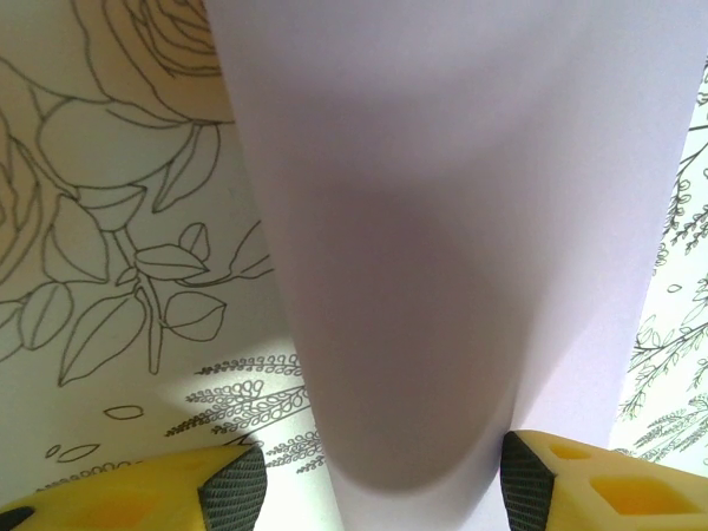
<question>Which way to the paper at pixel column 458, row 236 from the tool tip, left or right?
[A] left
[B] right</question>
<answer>B</answer>
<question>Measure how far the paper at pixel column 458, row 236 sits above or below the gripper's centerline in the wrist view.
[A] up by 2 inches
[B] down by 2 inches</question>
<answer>A</answer>
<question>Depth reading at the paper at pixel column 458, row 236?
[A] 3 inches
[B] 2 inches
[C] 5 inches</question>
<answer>A</answer>
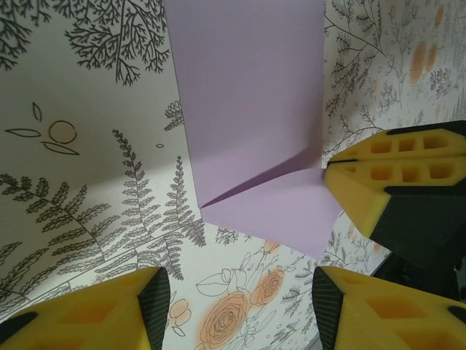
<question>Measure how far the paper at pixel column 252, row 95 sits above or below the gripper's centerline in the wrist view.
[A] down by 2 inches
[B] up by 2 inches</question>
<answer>B</answer>
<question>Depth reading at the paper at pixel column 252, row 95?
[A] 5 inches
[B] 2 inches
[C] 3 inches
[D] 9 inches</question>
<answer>A</answer>
